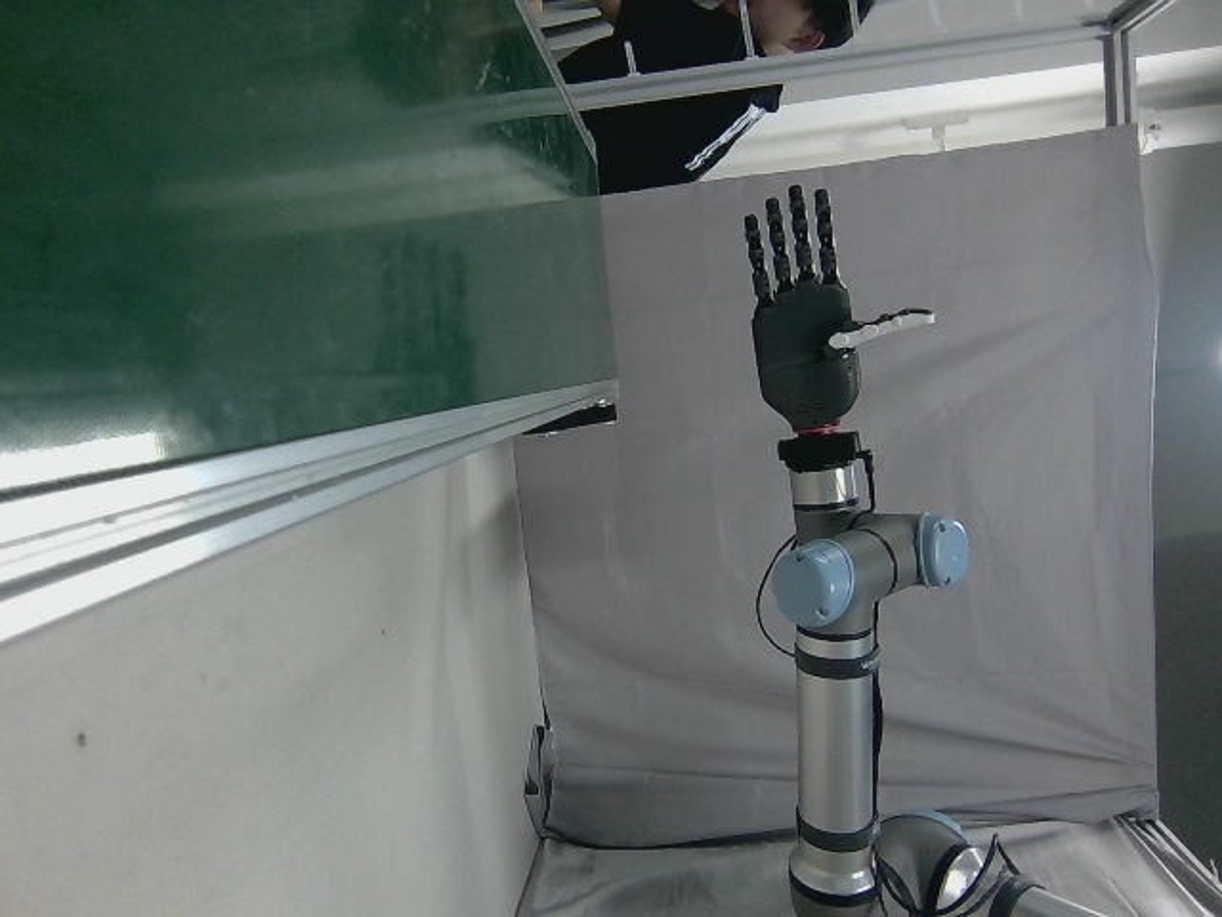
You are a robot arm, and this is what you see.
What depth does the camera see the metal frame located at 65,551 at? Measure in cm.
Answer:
12.8
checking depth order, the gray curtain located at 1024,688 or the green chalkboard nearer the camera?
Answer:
green chalkboard
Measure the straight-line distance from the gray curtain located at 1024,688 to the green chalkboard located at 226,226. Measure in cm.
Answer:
139.0
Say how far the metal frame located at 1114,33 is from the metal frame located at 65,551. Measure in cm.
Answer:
144.7
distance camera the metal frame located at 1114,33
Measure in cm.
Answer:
120.2
